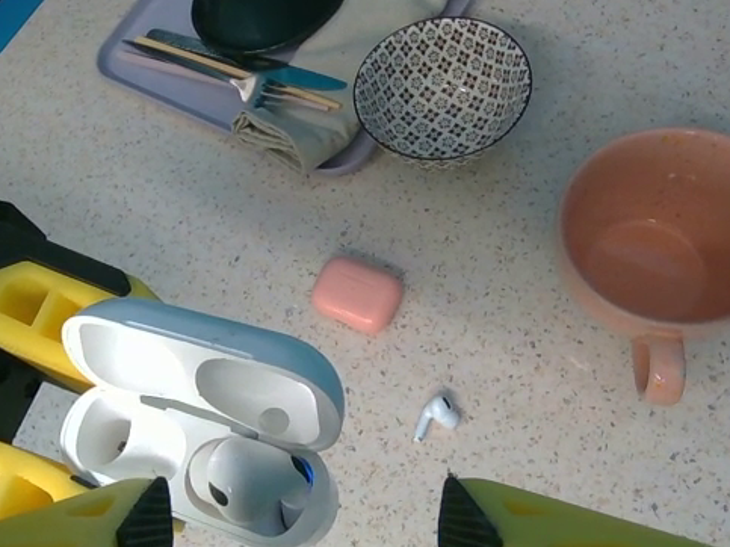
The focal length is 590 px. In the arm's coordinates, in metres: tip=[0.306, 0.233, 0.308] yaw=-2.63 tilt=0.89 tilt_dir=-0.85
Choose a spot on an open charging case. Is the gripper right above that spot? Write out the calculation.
Open charging case: at (206, 372)
Going straight down, the gripper lands at: (338, 513)
Offset right in the picture: about -0.020 m
Offset up in the picture: about 0.024 m
Picture right, in the arm's axes = (cos(yaw), sin(yaw)) = (cos(-2.63), sin(-2.63)) = (-0.872, -0.490)
Picture up, in the arm's axes = (-sin(yaw), cos(yaw)) = (0.490, -0.872)
Move = offset right * picture right + offset up * picture up = -0.020 * (-0.872, -0.490) + 0.024 * (0.490, -0.872) = (0.029, -0.011) m
New position = tip + move = (0.306, 0.233) + (0.029, -0.011) = (0.335, 0.222) m
Distance to move = sqrt(0.029^2 + (-0.011)^2) = 0.031 m
Lined up (within 0.02 m)? 0.031 >= 0.02, so no
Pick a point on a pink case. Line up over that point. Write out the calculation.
Pink case: at (357, 293)
Going straight down, the gripper lands at: (338, 513)
Offset right in the picture: about -0.032 m (measured parallel to the ground, though from here the point appears right of the landing spot)
Offset up in the picture: about 0.150 m
Picture right, in the arm's axes = (cos(yaw), sin(yaw)) = (cos(-2.63), sin(-2.63)) = (-0.872, -0.490)
Picture up, in the arm's axes = (-sin(yaw), cos(yaw)) = (0.490, -0.872)
Move = offset right * picture right + offset up * picture up = -0.032 * (-0.872, -0.490) + 0.150 * (0.490, -0.872) = (0.101, -0.115) m
New position = tip + move = (0.306, 0.233) + (0.101, -0.115) = (0.407, 0.118) m
Distance to move = sqrt(0.101^2 + (-0.115)^2) = 0.153 m
Lined up already (within 0.02 m)? 0.153 >= 0.02, so no
